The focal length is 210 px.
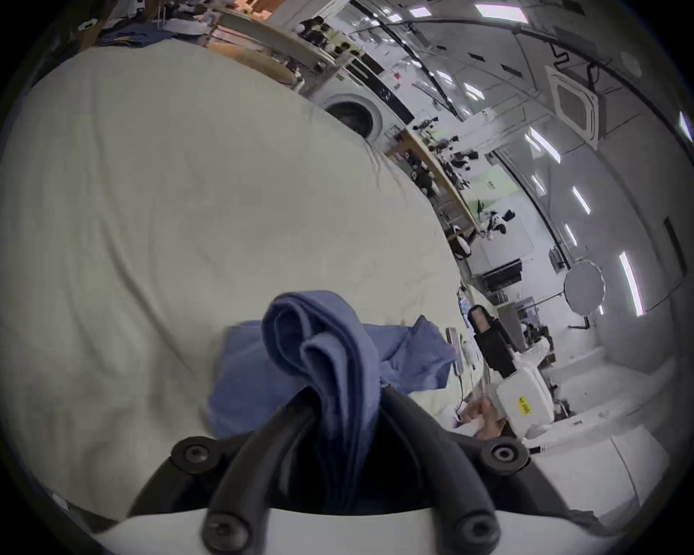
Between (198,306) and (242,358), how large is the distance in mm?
68

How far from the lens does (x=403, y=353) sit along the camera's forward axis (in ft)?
1.13

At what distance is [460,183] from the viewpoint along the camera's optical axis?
387.9 cm

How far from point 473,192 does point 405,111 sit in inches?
172.95

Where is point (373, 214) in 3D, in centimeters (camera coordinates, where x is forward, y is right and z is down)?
(52.7, 7.0, -16.7)

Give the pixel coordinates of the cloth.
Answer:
[337, 351]

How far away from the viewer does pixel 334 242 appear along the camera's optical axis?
1.190 feet

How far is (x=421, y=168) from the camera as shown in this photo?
13.175 feet

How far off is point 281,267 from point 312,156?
32.2cm

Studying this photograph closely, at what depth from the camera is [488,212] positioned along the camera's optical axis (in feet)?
11.34

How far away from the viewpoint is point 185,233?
181 mm

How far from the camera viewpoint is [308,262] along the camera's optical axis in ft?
0.98

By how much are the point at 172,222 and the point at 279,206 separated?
0.16 m

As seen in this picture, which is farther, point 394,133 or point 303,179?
point 394,133

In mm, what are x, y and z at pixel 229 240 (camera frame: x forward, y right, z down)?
(222, -140, -45)

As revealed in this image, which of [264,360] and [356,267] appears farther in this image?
[356,267]

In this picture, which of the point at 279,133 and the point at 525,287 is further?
the point at 525,287

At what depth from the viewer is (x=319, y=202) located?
380mm
